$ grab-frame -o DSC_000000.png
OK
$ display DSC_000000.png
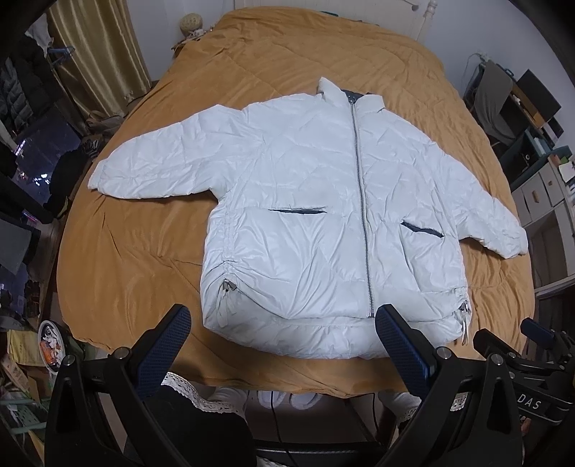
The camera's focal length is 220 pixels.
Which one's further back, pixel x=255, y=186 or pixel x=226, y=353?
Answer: Farther: pixel x=255, y=186
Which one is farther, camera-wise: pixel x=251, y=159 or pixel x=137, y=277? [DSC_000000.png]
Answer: pixel x=251, y=159
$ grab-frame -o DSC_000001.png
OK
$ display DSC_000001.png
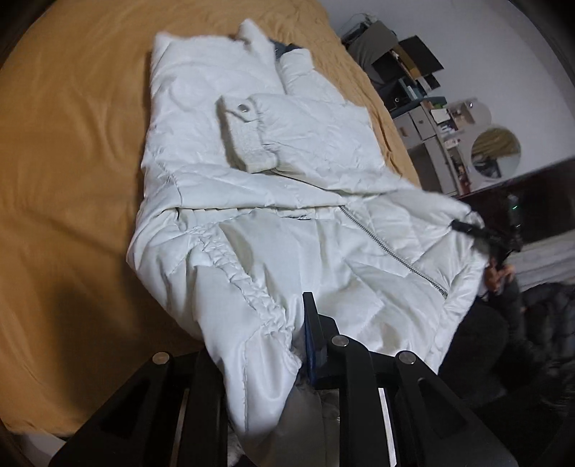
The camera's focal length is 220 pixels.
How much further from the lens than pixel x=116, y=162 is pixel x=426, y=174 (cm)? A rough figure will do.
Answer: Roughly 139 cm.
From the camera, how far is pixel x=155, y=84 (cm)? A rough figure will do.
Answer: It's 18 cm away.
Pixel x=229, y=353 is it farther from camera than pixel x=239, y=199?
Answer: no
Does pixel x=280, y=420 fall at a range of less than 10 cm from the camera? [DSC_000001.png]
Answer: yes
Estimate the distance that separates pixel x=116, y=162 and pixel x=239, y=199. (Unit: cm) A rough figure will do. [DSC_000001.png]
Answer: 16 cm or so.
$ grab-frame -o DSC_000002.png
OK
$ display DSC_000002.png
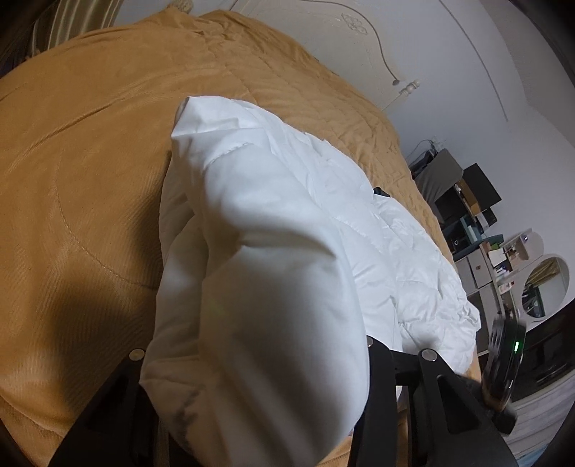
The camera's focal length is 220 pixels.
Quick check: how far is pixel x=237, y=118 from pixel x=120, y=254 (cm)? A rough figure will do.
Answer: I get 14 cm.
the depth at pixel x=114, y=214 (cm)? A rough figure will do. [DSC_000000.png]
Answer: 39 cm.
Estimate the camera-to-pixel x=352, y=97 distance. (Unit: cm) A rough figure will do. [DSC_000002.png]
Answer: 118 cm or so.
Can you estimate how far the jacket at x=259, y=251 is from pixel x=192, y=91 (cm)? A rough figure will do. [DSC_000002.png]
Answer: I get 43 cm.
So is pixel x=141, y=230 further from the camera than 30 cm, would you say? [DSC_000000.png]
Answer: yes
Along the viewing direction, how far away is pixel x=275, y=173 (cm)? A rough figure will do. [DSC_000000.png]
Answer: Depth: 43 cm.
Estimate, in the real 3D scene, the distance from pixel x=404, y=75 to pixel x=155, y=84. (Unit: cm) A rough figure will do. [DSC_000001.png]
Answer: About 224 cm apart.
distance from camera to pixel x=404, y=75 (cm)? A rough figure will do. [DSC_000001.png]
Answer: Around 141 cm.
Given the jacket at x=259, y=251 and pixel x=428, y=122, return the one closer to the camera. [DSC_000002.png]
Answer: The jacket at x=259, y=251 is in front.
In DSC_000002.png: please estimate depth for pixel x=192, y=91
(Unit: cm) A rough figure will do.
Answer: Around 33 cm.
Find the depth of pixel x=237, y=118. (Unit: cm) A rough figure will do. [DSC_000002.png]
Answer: I'd say 10 cm.
